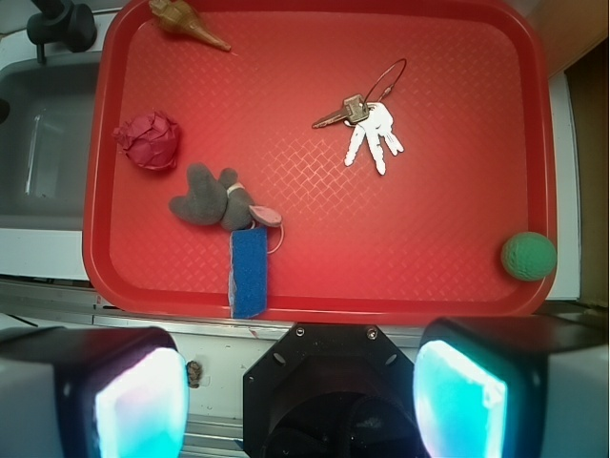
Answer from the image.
- the silver keys at (369, 133) depth value: 25.9 cm
- camera range to the red tray at (538, 144): 25.1 cm
- the silver keys at (369, 133)–the point at (568, 217) distance: 19.2 cm
- the point at (568, 217) camera range: 25.7 cm
